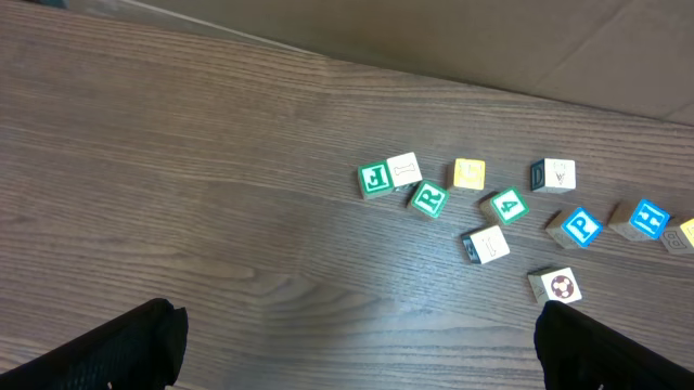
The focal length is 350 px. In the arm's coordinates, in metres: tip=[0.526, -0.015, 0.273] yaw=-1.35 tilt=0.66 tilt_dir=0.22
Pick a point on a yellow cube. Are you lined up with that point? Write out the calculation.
Yellow cube: pixel (466, 169)
Going straight down, the gripper lands at: (344, 283)
Error right in the image ≈ 0.122 m
Error up in the image ≈ 0.115 m
Image right, in the arm's axes = (cos(yaw), sin(yaw)) = (cos(-1.35), sin(-1.35)) = (0.219, -0.976)
Image up, in the arm's axes = (-sin(yaw), cos(yaw)) = (0.976, 0.219)
Move = error right * image right + error up * image up = 0.122 * (0.219, -0.976) + 0.115 * (0.976, 0.219) = (0.139, -0.094) m
Target = tip + move = (0.526, -0.015) + (0.139, -0.094) = (0.665, -0.109) m
Distance to move = sqrt(0.139^2 + (-0.094)^2) = 0.168 m
Lined up (within 0.02 m)? 0.168 >= 0.02, so no
